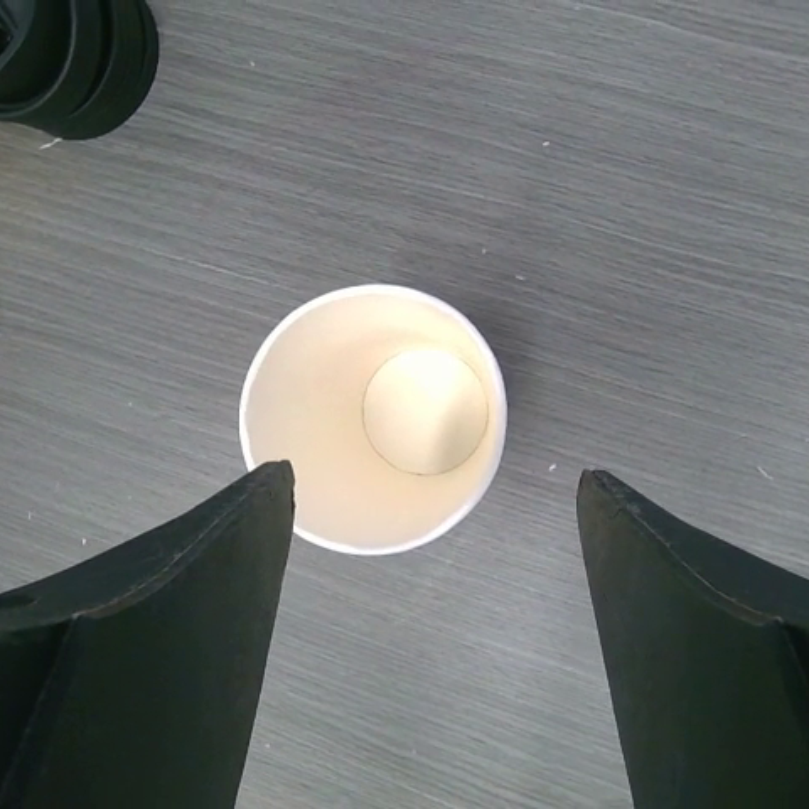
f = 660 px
the cup seen at (376, 388) lateral side vs the fingertips: Left
the cup seen at (376, 388) depth along approach from the fingertips: 126mm
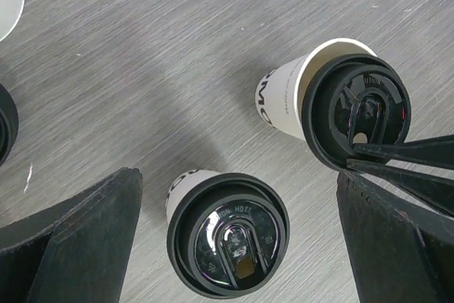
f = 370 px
the black lid seen at (356, 96) lateral side vs the fingertips: Right
the cup seen at (228, 221) depth along approach from the fingertips: 26mm
